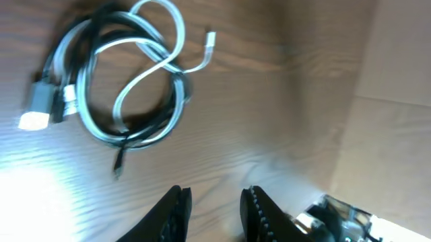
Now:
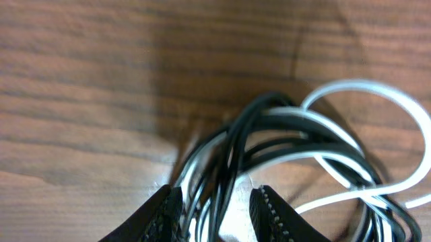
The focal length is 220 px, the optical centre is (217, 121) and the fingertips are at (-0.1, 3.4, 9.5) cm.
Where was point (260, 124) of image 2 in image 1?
[109, 20]
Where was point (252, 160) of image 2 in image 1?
[104, 40]
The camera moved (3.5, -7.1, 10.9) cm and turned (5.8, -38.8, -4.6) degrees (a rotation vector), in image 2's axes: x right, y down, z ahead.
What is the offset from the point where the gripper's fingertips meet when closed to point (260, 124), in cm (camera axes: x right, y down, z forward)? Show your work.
Match in image 1: (109, 20)
Lens distortion: small
With the camera's turn undone = (109, 20) rotated by (-5.8, 38.8, 4.6) degrees = (274, 51)
Disparity in y = 51 - 124 = -73 px
Pixels from centre = 51 - 121 = -70 px
Depth = (focal length * move down - pixels from centre * move ahead) / disparity = (220 * (-7.1) - (-70) * 10.9) / (-73) = (-1562 - (-763)) / (-73) = -799 / (-73) = 10.9 cm
Right of the camera = (x - centre x) * depth / focal length = (260 - 217) * 10.9 / 220 = 2.1 cm
Down from the camera = (y - centre y) * depth / focal length = (124 - 121) * 10.9 / 220 = 0.1 cm
From the fingertips = (right, down, depth) - fingertips = (2.1, 0.1, 10.9) - (-0.1, 3.4, 9.5) = (2.2, -3.3, 1.4) cm
Between the fingers? no
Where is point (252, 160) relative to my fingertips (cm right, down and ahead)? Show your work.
Match in image 1: (104, 40)
Lens distortion: small
With the camera's turn undone = (104, 40) rotated by (-5.8, 38.8, 4.6) degrees = (268, 69)
Disparity in y = 69 - 160 = -91 px
Pixels from centre = 69 - 121 = -52 px
Depth = (focal length * move down - pixels from centre * move ahead) / disparity = (220 * (-7.1) - (-52) * 10.9) / (-91) = (-1562 - (-566.8)) / (-91) = -995.2 / (-91) = 10.9 cm
Right of the camera = (x - centre x) * depth / focal length = (252 - 217) * 10.9 / 220 = 1.7 cm
Down from the camera = (y - centre y) * depth / focal length = (160 - 121) * 10.9 / 220 = 1.9 cm
From the fingertips = (right, down, depth) - fingertips = (1.7, 1.9, 10.9) - (-0.1, 3.4, 9.5) = (1.8, -1.5, 1.4) cm
Between the fingers? no
